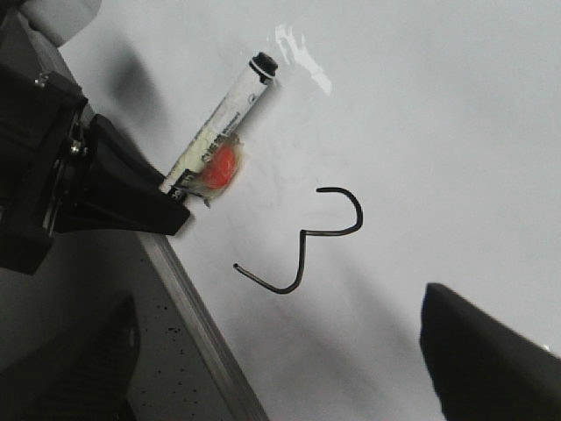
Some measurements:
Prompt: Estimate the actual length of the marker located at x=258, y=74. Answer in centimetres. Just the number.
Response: 10.4

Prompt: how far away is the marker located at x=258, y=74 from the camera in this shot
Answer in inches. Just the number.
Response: 9.4

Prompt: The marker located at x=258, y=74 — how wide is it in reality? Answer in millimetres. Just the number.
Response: 15

